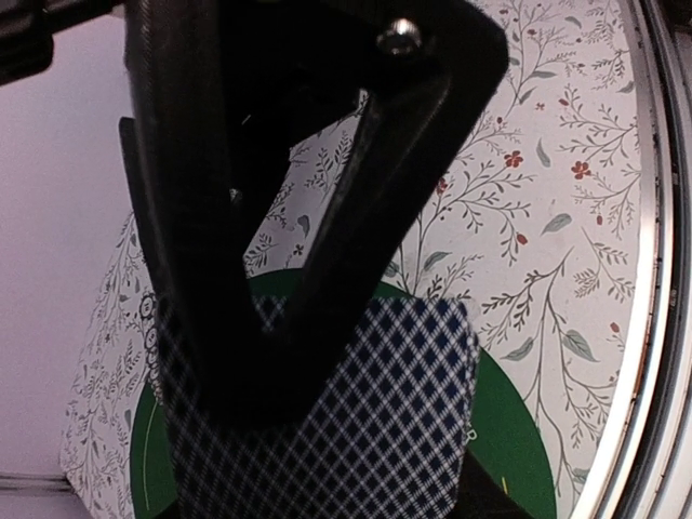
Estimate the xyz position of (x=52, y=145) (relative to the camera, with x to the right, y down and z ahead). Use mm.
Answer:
(-450, -169, 432)

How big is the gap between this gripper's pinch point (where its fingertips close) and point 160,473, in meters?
0.400

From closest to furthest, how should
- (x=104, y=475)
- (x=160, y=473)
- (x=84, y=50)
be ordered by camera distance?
(x=160, y=473)
(x=104, y=475)
(x=84, y=50)

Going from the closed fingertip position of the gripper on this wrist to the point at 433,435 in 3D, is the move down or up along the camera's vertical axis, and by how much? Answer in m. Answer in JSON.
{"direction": "up", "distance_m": 0.020}

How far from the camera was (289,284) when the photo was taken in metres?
0.361

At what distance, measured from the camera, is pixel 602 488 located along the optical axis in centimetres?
18.7

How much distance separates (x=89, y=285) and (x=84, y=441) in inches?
10.39

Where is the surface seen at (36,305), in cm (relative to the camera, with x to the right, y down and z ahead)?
(-49.1, 8.1, 44.6)

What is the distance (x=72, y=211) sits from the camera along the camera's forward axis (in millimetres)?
484

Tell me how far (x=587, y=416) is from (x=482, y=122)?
0.276m

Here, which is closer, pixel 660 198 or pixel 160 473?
pixel 660 198

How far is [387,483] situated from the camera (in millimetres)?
57

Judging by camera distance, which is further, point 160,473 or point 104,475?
point 104,475

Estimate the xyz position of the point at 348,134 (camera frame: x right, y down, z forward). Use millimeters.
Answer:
(6, -134, 399)

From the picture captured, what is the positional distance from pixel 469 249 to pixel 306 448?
0.866ft

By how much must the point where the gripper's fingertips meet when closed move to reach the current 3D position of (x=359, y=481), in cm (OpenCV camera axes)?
(0.3, -1.1, -3.6)

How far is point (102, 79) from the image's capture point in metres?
0.474

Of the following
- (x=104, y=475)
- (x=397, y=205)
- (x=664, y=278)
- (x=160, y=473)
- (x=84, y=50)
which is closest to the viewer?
(x=397, y=205)

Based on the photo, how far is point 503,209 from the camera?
0.292 m

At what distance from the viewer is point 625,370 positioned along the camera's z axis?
0.680ft

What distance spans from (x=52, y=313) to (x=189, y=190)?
63.9 cm

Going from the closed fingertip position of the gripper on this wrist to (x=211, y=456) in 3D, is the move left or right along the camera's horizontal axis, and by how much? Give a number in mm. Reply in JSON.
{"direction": "left", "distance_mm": 24}

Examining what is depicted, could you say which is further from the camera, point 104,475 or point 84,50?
point 84,50

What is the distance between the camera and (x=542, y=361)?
9.37 inches

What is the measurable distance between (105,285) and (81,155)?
223mm

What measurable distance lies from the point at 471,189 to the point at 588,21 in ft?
0.916

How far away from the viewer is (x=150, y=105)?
3.7 cm
